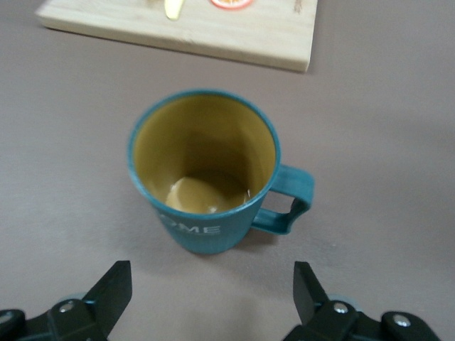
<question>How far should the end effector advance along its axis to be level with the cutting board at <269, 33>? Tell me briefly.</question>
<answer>17.4 cm or so.</answer>
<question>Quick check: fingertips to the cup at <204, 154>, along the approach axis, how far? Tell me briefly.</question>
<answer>5.7 cm more.</answer>
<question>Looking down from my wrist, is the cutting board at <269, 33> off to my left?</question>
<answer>no</answer>
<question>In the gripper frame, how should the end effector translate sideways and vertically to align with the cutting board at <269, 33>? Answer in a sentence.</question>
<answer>Aligning the claw with the cutting board at <269, 33> in the gripper's own frame takes 5.6 cm right and 21.1 cm up.</answer>
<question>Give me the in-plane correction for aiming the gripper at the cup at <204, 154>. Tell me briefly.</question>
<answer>1.0 cm left and 7.2 cm up in the gripper's frame.</answer>
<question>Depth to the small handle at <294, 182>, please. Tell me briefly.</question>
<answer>Estimated at 16.3 cm.</answer>
